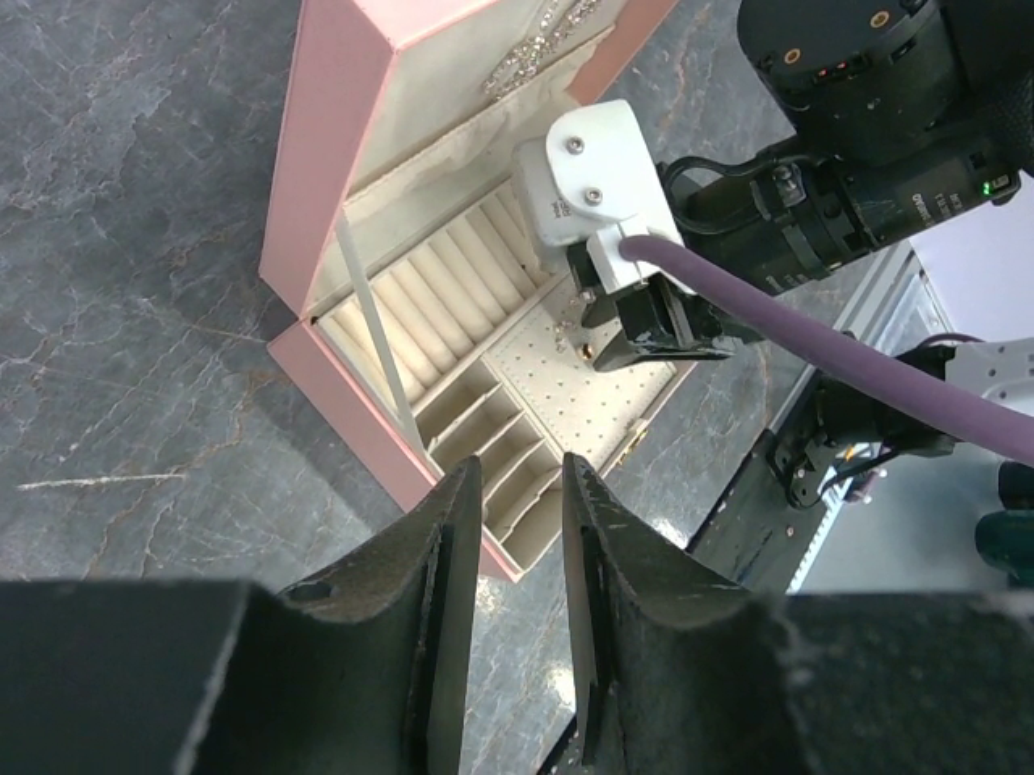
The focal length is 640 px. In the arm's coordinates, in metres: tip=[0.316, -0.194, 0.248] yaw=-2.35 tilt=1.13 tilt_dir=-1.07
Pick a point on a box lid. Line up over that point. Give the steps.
Box lid: pixel (390, 73)
Where the gripper would land: (300, 486)
Gap right in the picture: about -0.036 m (measured parallel to the ground, though from here the point appears right of the landing spot)
Gap up in the picture: about 0.090 m
Picture right, in the arm's axes = (cos(yaw), sin(yaw)) = (cos(-2.35), sin(-2.35)) = (-0.703, -0.711)
Picture up, in the arm's axes = (-sin(yaw), cos(yaw)) = (0.711, -0.703)
Move = gap right * picture right + gap up * picture up = -0.036 * (-0.703, -0.711) + 0.090 * (0.711, -0.703) = (0.089, -0.038) m
New position = tip + move = (0.316, -0.194) + (0.089, -0.038) = (0.405, -0.232) m
Distance to move = sqrt(0.089^2 + (-0.038)^2) = 0.097 m
Lined up before the move (within 0.02 m)? 0.097 >= 0.02, so no
